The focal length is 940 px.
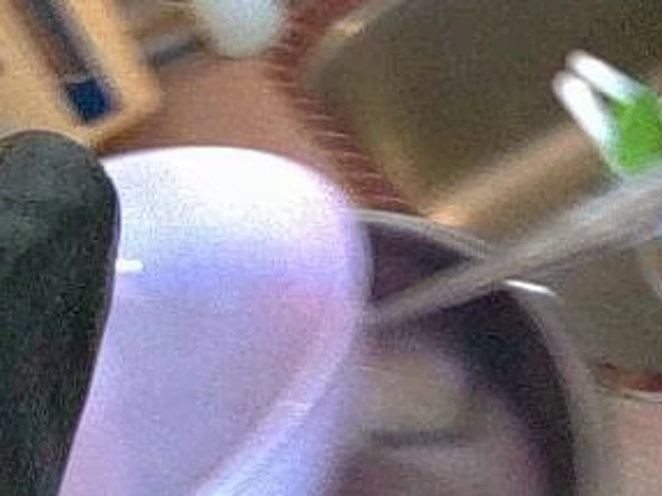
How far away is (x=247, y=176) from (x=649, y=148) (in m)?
0.114

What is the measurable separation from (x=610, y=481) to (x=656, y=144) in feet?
0.364

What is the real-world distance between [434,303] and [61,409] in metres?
0.156

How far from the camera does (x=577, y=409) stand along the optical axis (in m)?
0.186

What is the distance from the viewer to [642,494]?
0.199 meters

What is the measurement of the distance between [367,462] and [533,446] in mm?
44

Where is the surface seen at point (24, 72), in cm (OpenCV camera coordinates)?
(-11.4, -6.5, 34.3)

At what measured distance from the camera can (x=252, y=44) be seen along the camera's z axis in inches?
17.01

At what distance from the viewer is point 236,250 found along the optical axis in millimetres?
234

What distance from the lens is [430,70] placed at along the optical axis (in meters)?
0.477

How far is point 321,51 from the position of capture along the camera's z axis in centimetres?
43.5

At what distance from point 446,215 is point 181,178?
0.266 metres

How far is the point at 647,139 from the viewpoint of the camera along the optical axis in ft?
0.853

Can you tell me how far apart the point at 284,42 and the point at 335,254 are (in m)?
0.260

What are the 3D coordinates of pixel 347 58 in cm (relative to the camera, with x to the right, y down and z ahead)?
(0.7, -9.1, 44.4)

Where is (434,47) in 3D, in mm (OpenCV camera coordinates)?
(54, -104, 475)

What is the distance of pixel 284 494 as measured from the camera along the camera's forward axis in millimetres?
170

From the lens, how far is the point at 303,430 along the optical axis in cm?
16.4
